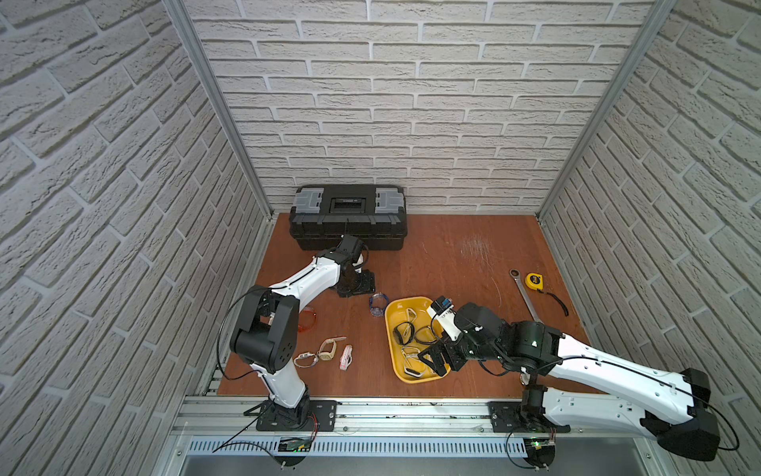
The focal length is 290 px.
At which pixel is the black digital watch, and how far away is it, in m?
(403, 332), 0.886 m
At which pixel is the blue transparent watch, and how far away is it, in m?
(378, 300), 0.971 m
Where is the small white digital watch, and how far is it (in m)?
(305, 354), 0.833 m
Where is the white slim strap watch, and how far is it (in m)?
(412, 315), 0.911 m
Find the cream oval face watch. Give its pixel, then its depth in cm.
(408, 371), 81.4 cm
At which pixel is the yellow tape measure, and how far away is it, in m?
(534, 281), 0.996 m
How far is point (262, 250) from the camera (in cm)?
112.8
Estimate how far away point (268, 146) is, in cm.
102.9
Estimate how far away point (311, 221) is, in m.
0.979
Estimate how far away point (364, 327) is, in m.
0.918
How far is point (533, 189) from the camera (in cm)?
117.6
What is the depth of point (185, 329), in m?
0.773
